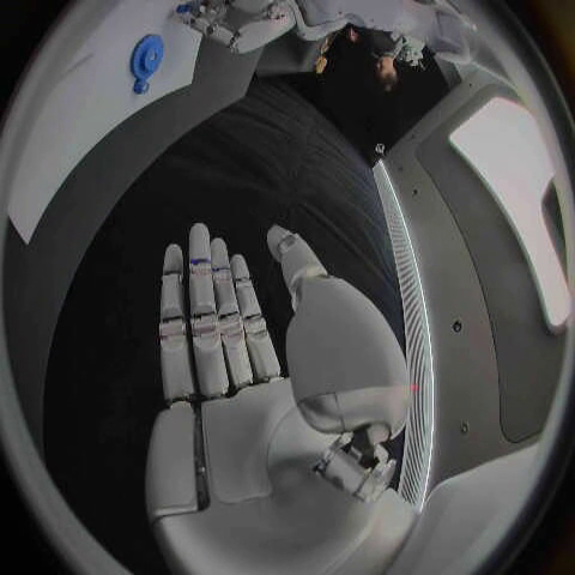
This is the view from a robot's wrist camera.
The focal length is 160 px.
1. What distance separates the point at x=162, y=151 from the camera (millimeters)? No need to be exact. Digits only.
268
